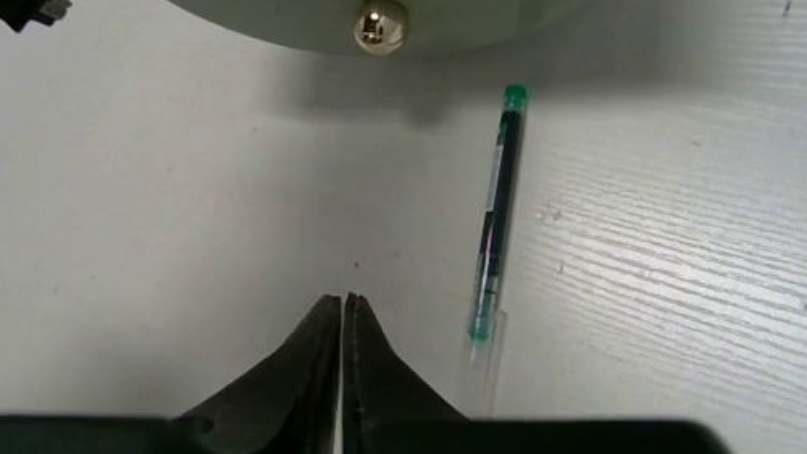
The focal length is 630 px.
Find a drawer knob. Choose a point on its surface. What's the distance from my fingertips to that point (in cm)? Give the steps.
Where the fingertips would meet: pixel (343, 309), depth ≈ 14.9 cm
Drawer knob: pixel (381, 23), depth ≈ 25.0 cm
Forward = object depth − fingertip depth = 25.0 − 14.9 = 10.1 cm
Right of the fingertips ≈ 1.1 cm
Down from the fingertips ≈ -10.2 cm
Total distance = √(forward² + right² + down²) = √(10.1² + 1.1² + (-10.2)²) = 14.4 cm
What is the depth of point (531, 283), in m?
0.254
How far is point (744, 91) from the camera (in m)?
0.230
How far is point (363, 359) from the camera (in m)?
0.101
